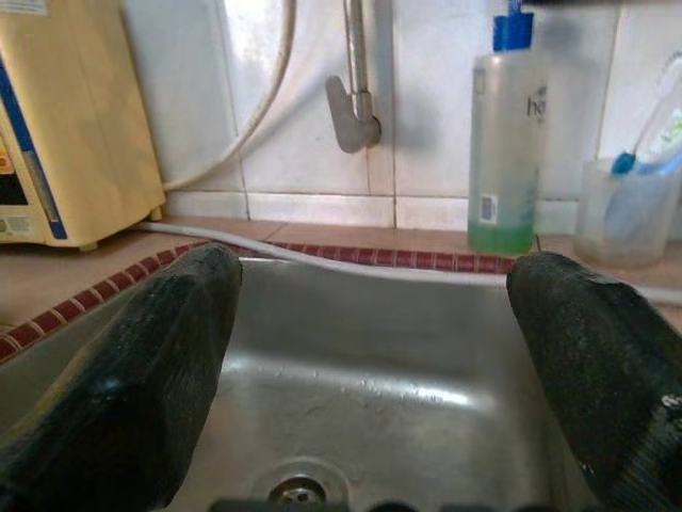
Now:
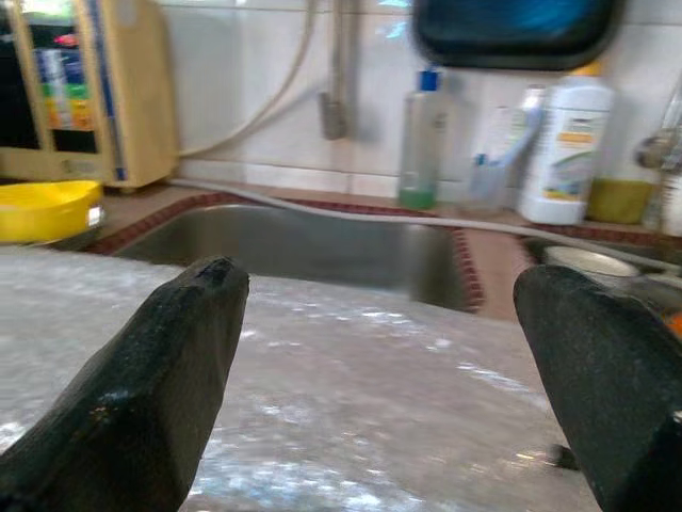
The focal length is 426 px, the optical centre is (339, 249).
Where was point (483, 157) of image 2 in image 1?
[623, 158]
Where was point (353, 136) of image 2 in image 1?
[392, 140]
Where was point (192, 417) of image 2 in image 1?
on the gripper
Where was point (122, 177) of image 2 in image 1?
[61, 234]
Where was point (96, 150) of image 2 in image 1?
[25, 200]
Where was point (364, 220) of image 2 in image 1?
[412, 278]
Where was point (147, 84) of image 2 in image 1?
[88, 99]
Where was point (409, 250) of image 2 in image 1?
[491, 327]
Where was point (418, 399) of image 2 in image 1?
out of view
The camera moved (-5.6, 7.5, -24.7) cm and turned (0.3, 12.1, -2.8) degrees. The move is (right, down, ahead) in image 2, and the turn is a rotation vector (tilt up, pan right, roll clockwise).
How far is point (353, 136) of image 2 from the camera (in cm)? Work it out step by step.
Match in image 1: (392, 140)
Lens distortion: small
Without the rotation = (392, 140) rotated by (-0.3, -12.1, 2.8) degrees = (307, 143)
Shift in x = 307 − 353 = -46 px
Pixels from centre = 307 − 339 = -32 px
Depth = (focal length × move right − pixels from centre × move ahead) ÷ shift = (426 × (-5.6) − (-32) × (-24.7)) ÷ (-46) = (-2385.6 − 790.4) ÷ (-46) = -3176 ÷ (-46) = 69.0 cm
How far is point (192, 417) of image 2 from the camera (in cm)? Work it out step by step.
Match in image 1: it moves with the camera, so can't triangulate
Estimated depth ≈ 7.0 cm
